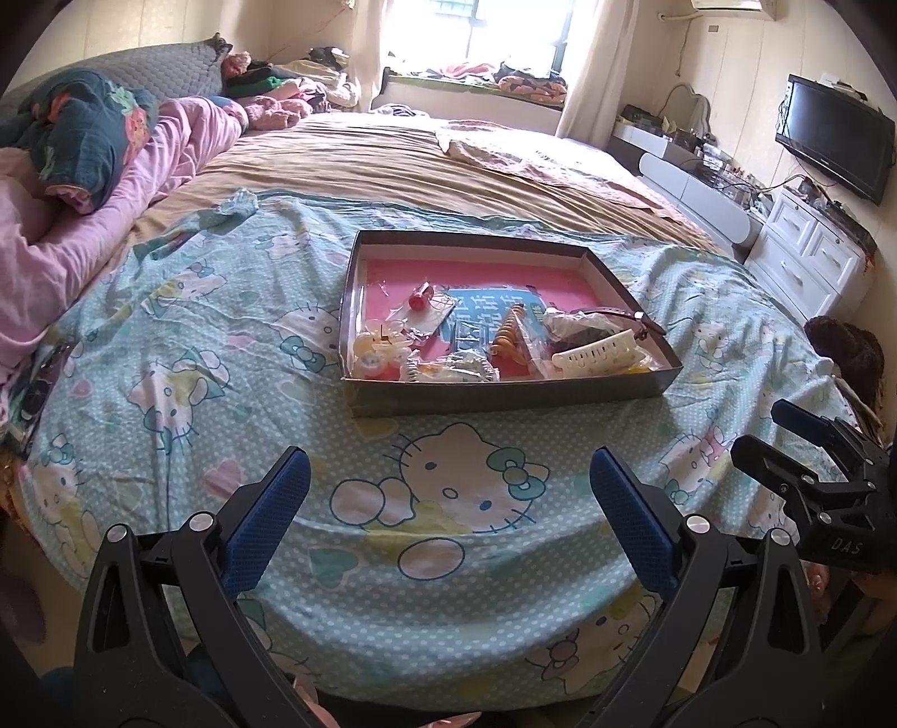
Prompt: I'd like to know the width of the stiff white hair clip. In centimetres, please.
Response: Approximately 2.9 cm.

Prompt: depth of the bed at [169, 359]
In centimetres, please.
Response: Approximately 23.5 cm.

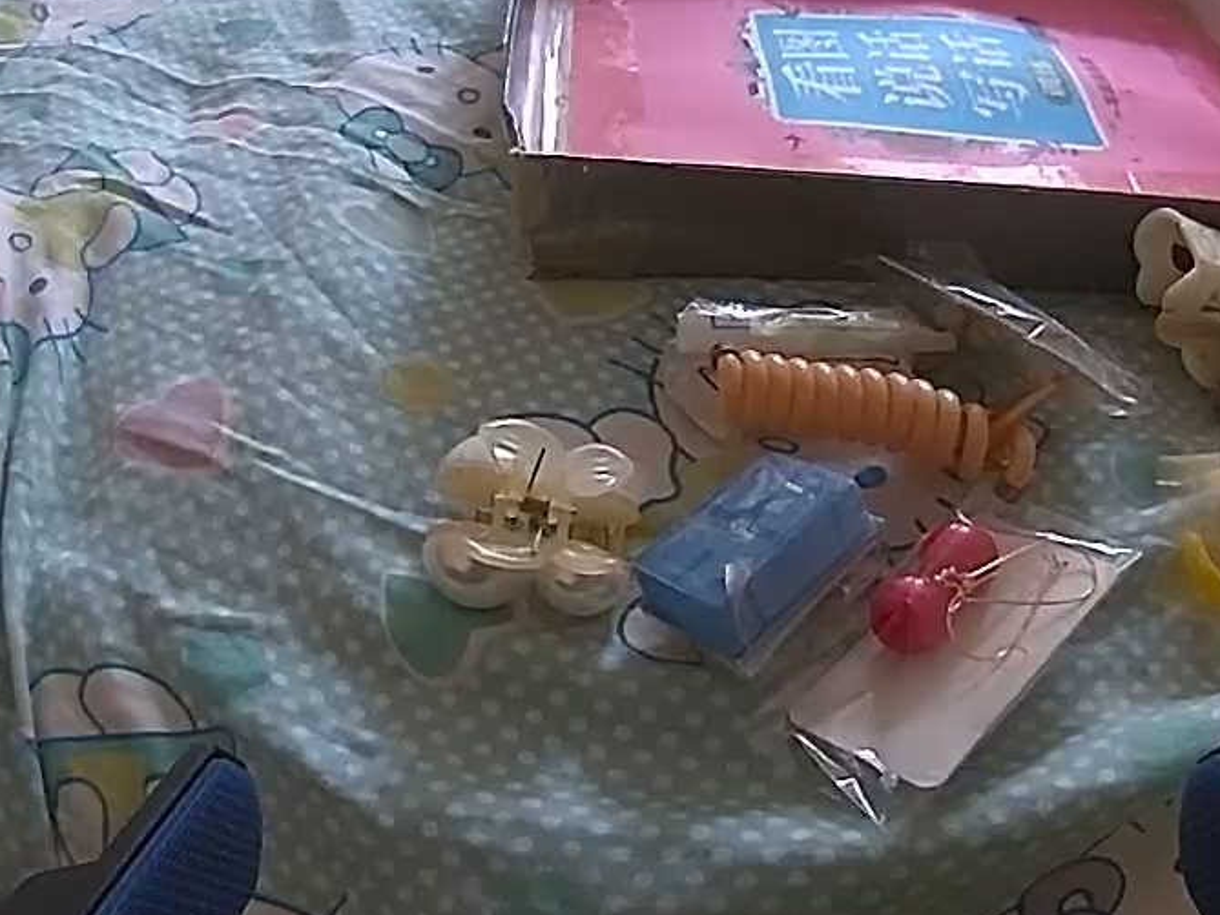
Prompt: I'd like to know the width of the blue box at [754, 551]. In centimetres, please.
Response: Approximately 3.1 cm.

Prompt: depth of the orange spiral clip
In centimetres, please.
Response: Approximately 24.9 cm.

